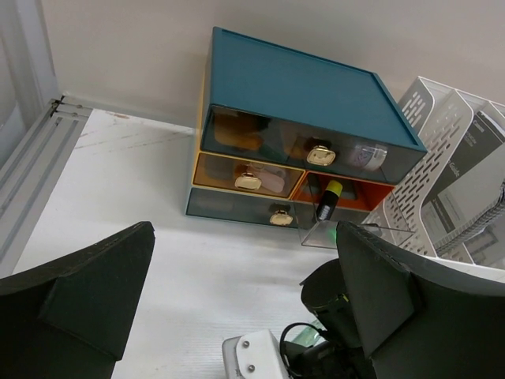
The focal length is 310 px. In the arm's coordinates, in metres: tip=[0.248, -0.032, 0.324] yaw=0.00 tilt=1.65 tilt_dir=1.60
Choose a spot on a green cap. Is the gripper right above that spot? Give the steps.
Green cap: pixel (334, 187)
Spot straight below the gripper: below the picture
Error right in the picture ≈ 0.215 m
Error up in the picture ≈ 0.291 m
Picture right, in the arm's axes = (cos(yaw), sin(yaw)) = (cos(0.00), sin(0.00)) = (1.000, 0.000)
Picture up, in the arm's axes = (-sin(yaw), cos(yaw)) = (0.000, 1.000)
Move = error right × picture right + error up × picture up = 0.215 × (1.000, 0.000) + 0.291 × (0.000, 1.000) = (0.215, 0.291) m
Target = tip + move = (0.248, -0.032) + (0.215, 0.291) = (0.463, 0.259) m
Length of the move = √(0.215² + 0.291²) = 0.362 m
Lined up (within 0.02 m)? 0.362 ≥ 0.02, so no
